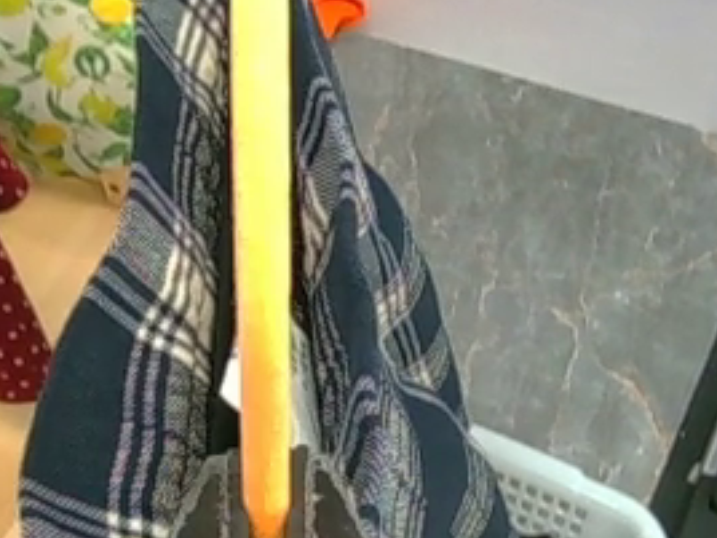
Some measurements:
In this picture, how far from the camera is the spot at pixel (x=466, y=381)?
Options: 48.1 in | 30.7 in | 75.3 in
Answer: 30.7 in
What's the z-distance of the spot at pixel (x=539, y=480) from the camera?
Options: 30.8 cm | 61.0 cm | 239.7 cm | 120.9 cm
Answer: 61.0 cm
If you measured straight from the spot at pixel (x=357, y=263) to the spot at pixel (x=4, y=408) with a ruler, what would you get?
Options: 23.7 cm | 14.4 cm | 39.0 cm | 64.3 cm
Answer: 64.3 cm
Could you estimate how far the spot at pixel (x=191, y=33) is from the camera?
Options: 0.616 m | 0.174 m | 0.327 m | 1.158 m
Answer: 0.174 m
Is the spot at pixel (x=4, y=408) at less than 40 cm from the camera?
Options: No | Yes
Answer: No
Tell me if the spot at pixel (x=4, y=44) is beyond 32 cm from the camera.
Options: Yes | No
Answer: Yes
